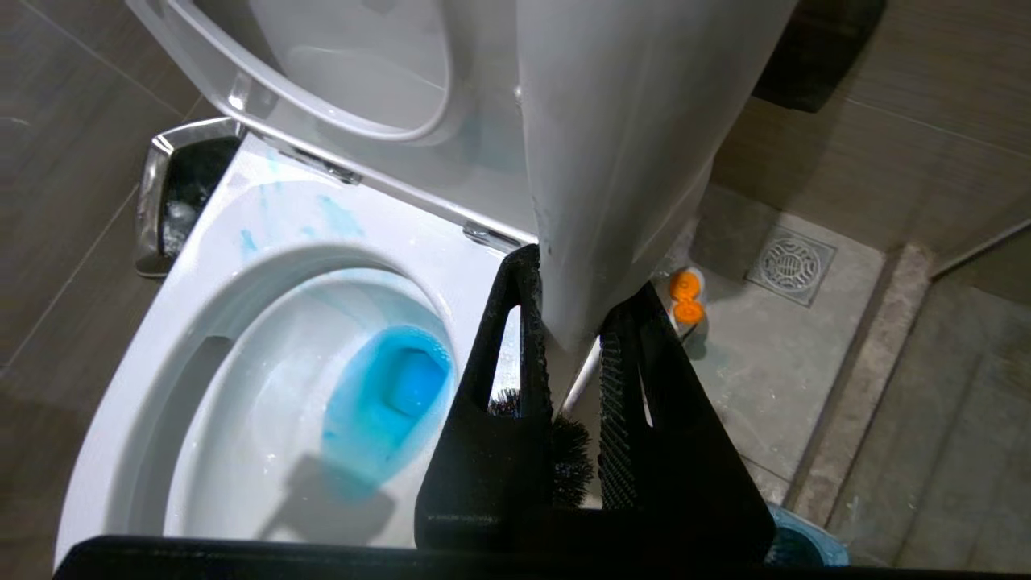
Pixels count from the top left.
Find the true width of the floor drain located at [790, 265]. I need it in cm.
Around 9.5 centimetres across.
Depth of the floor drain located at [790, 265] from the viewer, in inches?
Roughly 30.8 inches from the viewpoint.
